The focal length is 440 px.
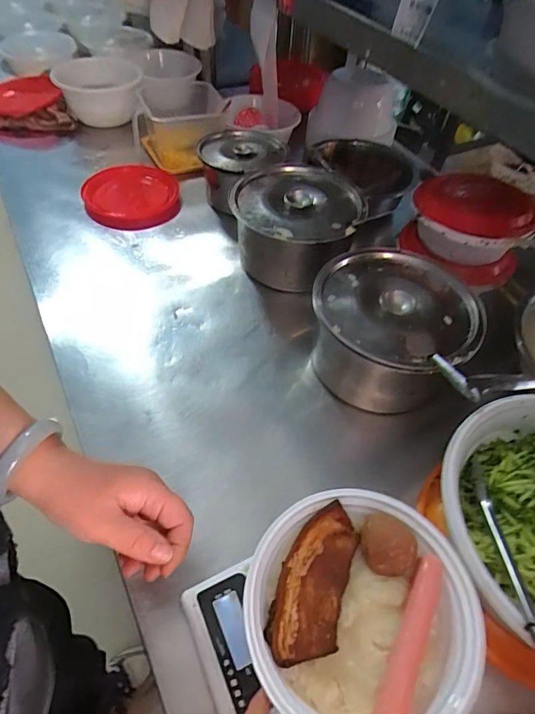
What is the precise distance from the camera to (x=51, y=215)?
0.81 m

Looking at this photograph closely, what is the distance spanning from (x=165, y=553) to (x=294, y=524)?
0.10 meters

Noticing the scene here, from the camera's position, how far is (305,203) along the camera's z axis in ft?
2.08

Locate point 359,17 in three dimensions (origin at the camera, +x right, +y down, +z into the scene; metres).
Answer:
(0.173, -0.642, 0.840)

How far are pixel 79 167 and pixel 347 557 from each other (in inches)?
36.32

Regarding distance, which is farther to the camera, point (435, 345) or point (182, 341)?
point (182, 341)

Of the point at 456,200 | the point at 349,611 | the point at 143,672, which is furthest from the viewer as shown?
the point at 143,672

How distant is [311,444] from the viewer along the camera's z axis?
532 millimetres

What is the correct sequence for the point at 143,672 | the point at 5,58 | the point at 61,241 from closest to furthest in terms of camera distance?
1. the point at 61,241
2. the point at 143,672
3. the point at 5,58

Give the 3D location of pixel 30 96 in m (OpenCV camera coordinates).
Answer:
(-0.575, -0.631, 1.077)

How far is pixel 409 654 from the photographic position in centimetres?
31.5

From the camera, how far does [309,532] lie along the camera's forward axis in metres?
0.35

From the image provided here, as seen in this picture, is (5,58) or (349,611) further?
(5,58)

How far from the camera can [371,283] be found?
54.3cm

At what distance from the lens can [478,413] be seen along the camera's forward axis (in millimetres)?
432

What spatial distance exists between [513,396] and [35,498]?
17.35 inches

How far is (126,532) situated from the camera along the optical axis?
300 millimetres

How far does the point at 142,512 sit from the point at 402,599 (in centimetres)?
20.6

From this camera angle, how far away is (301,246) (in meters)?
0.59

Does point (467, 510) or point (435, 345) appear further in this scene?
point (435, 345)

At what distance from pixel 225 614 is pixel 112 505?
158mm

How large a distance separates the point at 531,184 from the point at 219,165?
0.68 m

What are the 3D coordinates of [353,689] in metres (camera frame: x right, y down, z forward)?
(0.059, 0.226, 0.302)
